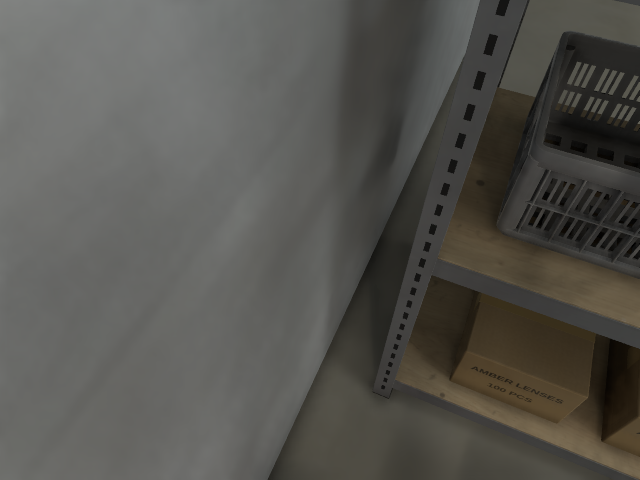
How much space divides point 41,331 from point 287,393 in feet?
2.309

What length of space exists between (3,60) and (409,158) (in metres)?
1.319

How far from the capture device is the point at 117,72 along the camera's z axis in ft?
0.809

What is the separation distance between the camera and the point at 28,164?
8.48 inches

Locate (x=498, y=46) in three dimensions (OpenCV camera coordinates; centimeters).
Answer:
(16.3, -17.6, 46.7)

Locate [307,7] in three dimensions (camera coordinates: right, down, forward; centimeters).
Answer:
(-1.1, -19.6, 43.1)

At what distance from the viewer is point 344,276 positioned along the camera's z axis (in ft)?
3.525

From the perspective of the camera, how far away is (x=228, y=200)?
41.3 cm

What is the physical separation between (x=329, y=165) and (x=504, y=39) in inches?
10.64

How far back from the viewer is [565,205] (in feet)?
2.182

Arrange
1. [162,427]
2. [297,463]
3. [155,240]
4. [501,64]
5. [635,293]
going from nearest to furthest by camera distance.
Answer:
[155,240] < [162,427] < [501,64] < [635,293] < [297,463]

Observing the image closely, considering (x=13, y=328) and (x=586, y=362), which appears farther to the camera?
(x=586, y=362)

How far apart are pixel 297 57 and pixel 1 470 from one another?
36.3 cm

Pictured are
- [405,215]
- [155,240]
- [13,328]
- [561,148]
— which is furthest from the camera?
[405,215]

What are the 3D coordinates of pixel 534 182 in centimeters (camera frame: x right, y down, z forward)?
(27.3, -7.3, 65.2)

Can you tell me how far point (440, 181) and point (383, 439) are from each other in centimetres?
67.5

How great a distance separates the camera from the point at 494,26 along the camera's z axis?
0.455 meters

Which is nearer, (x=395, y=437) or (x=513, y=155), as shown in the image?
(x=513, y=155)

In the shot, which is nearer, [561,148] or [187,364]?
[187,364]

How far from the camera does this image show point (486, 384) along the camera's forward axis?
1.003 metres

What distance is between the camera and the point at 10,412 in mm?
256

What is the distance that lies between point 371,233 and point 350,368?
0.321 meters

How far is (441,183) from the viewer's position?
2.014 feet
